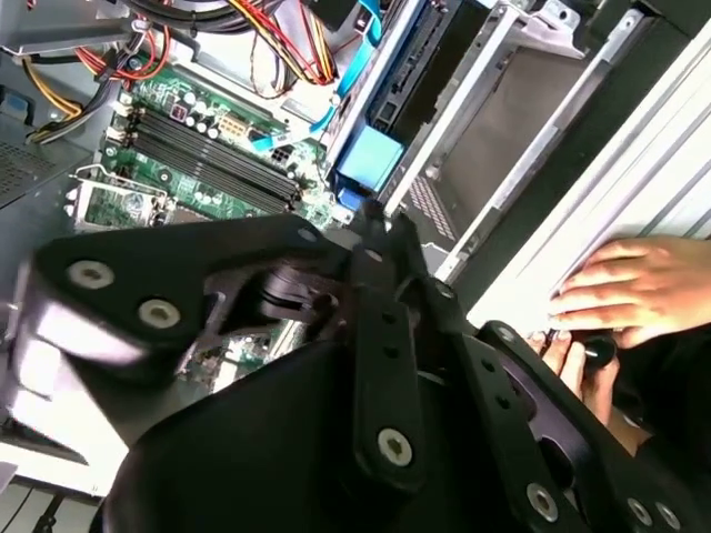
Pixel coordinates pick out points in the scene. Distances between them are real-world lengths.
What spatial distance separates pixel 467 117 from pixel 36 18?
11.12 inches

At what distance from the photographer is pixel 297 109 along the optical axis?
344mm

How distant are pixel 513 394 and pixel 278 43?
0.24 metres

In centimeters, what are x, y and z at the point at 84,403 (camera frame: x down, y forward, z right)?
(2.1, 6.5, -4.0)

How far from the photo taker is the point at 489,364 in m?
0.10

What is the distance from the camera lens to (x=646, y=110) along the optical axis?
0.36 m

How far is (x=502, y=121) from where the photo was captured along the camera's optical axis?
294 millimetres

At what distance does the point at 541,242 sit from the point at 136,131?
1.202 ft

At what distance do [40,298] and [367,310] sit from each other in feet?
0.19

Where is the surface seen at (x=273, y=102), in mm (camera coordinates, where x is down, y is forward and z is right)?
(-122, 332, -61)

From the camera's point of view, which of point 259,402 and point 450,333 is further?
point 450,333

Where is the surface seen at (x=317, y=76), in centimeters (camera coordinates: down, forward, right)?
(-12.2, 28.3, -2.4)

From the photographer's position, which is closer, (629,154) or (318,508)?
(318,508)

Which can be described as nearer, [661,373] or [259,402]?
[259,402]

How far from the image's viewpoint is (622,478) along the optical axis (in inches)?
3.40

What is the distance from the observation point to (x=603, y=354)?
1.395ft

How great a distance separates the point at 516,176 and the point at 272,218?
139 mm

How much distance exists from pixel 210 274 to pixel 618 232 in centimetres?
43.3

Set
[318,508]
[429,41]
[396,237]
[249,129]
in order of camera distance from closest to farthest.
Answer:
[318,508] < [396,237] < [429,41] < [249,129]

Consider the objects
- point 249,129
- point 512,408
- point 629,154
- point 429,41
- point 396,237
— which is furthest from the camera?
point 629,154

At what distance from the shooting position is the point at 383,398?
7.2 centimetres

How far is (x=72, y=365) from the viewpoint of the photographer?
6.6cm

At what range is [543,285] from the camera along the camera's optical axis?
44.4cm
